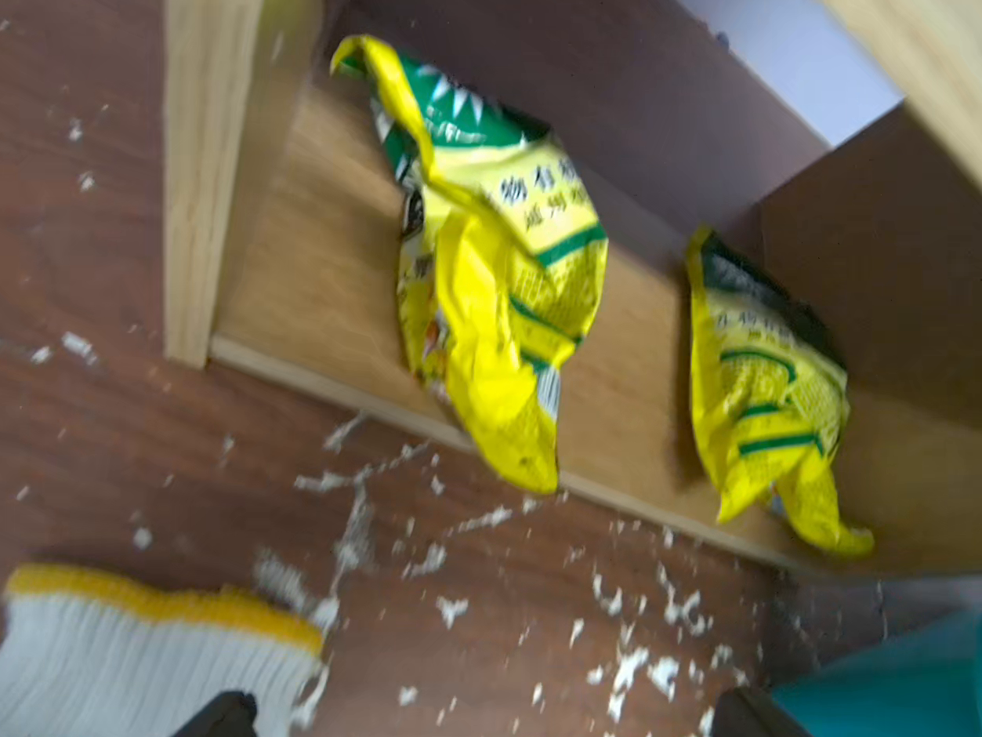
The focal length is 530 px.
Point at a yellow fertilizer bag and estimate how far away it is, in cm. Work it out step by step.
Position in the image: (505, 240)
Opposite edges: (397, 277), (601, 225)
Size in the image = sqrt((601 - 397)^2 + (277 - 225)^2) = 211 px
Real size ≈ 6.7 cm
Depth = focal length * real size / size in the image = 530 * 6.7 / 211 = 16.8 cm
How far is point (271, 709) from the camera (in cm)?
14.1
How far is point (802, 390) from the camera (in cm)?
23.2
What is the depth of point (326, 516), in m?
0.172
